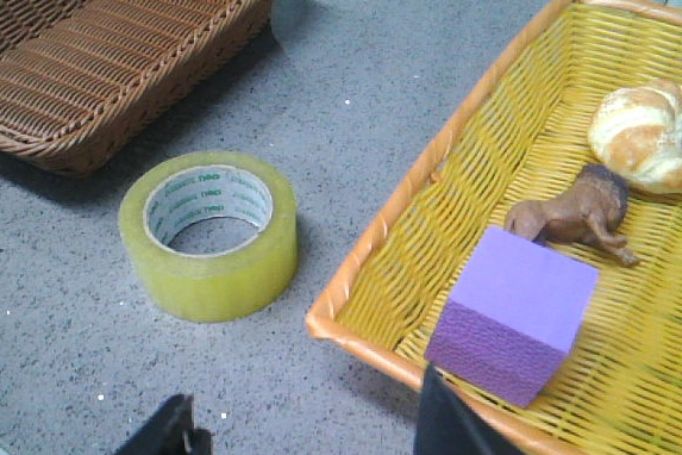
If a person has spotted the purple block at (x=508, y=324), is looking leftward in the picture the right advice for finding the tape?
Yes
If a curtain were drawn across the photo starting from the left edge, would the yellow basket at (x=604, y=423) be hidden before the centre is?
No
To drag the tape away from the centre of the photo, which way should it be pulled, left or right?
Left
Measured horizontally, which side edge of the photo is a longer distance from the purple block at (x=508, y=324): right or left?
Left
